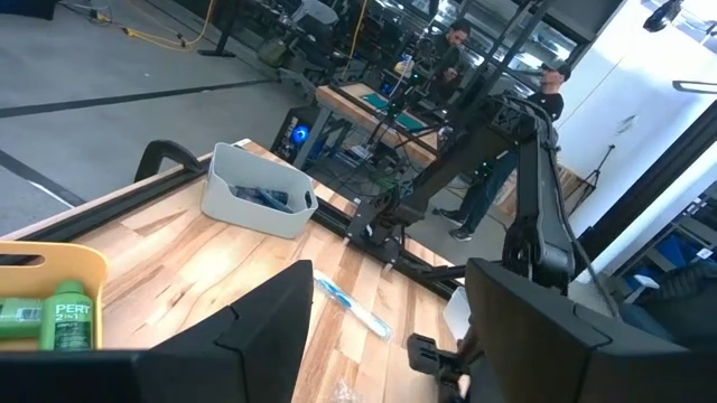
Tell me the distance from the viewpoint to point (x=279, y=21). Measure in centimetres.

about 445.4 cm

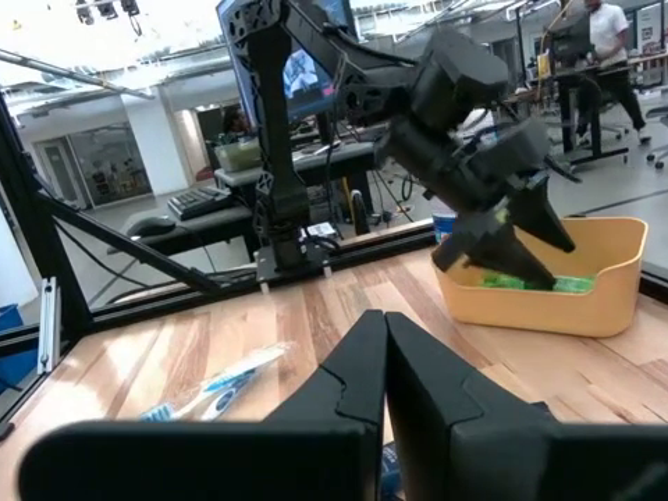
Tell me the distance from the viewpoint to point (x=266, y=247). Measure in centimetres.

about 88.9 cm

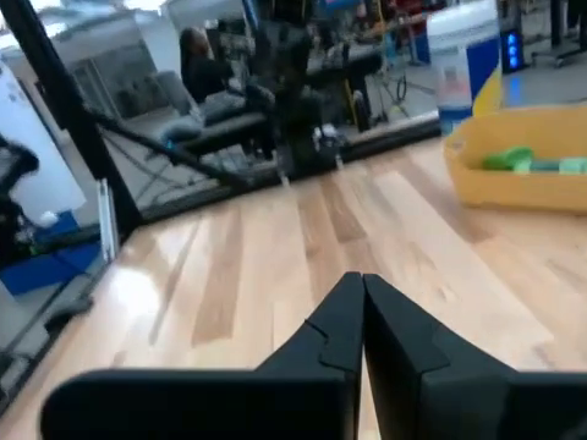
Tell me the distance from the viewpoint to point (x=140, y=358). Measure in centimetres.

about 42.5 cm

